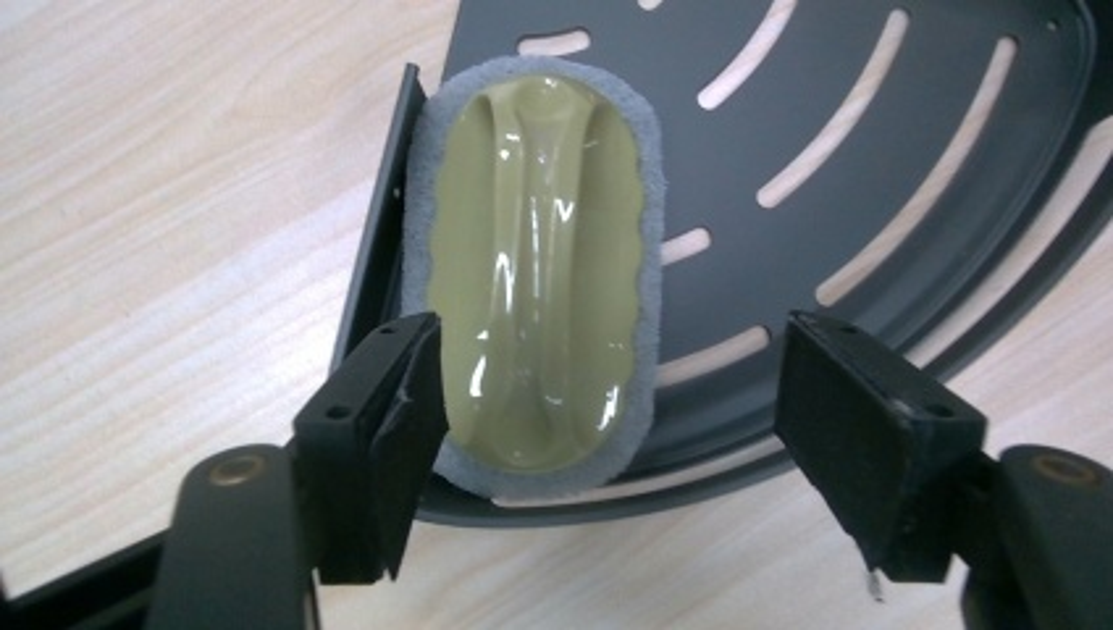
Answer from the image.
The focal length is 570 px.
The dark grey slotted corner tray at (778,250): which way does the sponge have to move to get there, right or left? Answer: right
Is the sponge narrow enough for a parallel gripper with a 4 cm stroke? (yes/no) Answer: No.
